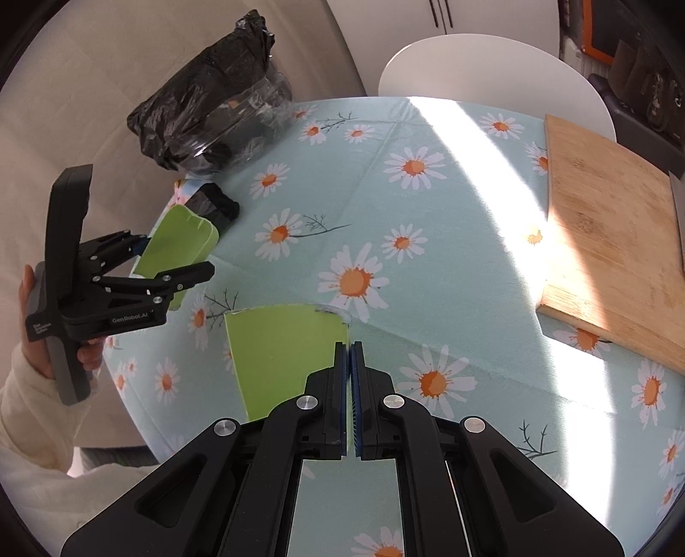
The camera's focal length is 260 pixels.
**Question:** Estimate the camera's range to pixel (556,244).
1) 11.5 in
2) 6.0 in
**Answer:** 2

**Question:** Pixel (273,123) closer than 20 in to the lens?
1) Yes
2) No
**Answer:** 1

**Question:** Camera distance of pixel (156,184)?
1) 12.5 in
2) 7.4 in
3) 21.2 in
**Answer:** 3

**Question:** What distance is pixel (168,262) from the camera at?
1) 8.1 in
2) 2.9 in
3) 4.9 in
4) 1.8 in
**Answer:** 1

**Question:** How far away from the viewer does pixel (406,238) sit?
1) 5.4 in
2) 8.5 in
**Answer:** 2

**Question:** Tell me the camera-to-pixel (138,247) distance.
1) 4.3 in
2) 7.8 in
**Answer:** 2

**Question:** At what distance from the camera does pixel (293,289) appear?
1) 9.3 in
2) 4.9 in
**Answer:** 1

